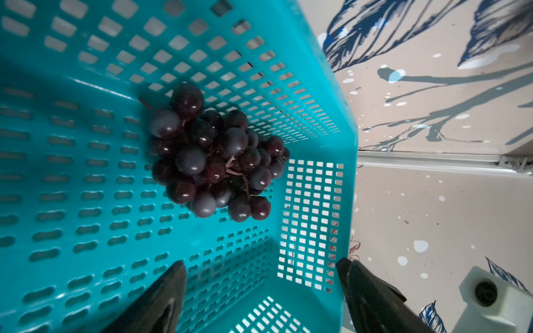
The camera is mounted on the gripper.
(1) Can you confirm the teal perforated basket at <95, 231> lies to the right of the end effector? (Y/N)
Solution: N.
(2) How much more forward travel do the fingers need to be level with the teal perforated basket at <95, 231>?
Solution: 1.9 cm forward.
